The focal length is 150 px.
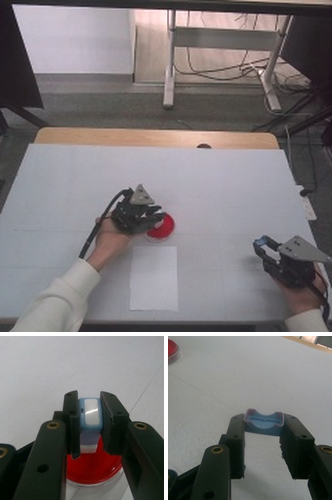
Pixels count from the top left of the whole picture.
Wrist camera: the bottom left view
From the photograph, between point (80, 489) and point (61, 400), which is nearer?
point (80, 489)

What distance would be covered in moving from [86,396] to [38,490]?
143mm

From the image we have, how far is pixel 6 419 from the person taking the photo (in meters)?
0.158

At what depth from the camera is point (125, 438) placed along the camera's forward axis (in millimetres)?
86

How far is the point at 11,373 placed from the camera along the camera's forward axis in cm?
19.1

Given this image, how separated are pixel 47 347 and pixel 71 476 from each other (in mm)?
191

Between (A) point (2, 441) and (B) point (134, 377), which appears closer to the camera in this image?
(A) point (2, 441)

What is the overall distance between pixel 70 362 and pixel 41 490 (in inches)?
7.51

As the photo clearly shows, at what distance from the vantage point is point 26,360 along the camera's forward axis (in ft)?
0.673

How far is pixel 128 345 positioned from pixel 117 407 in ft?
0.600

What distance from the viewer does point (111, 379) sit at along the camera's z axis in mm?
194

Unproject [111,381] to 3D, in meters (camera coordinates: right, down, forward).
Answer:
(0.037, -0.047, 0.192)

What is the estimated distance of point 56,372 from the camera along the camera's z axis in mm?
196

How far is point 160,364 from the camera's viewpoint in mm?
213

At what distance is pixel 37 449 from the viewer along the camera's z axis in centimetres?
6.2

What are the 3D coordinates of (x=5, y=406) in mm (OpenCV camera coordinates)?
(-88, -13, 166)

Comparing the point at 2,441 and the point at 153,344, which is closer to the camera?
the point at 2,441
